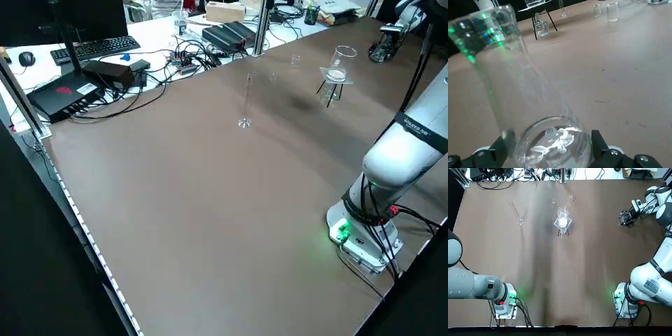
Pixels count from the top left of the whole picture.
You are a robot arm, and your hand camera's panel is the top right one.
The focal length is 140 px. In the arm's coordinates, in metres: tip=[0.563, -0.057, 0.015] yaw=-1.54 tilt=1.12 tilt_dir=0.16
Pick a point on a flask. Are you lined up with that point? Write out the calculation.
Flask: at (535, 105)
Going straight down, the gripper lands at: (553, 132)
Gap right in the image ≈ -0.038 m
Gap up in the image ≈ 0.073 m
Image right, in the arm's axes = (cos(yaw), sin(yaw)) = (cos(-1.54), sin(-1.54)) = (0.031, -1.000)
Image up, in the arm's axes = (-sin(yaw), cos(yaw)) = (1.000, 0.031)
Move = gap right × image right + gap up × image up = -0.038 × (0.031, -1.000) + 0.073 × (1.000, 0.031) = (0.072, 0.040) m
Target = tip + move = (0.563, -0.057) + (0.072, 0.040) = (0.635, -0.017) m
Length of the move = √(0.072² + 0.040²) = 0.082 m
Lined up (within 0.02 m)? 0.082 ≥ 0.02, so no
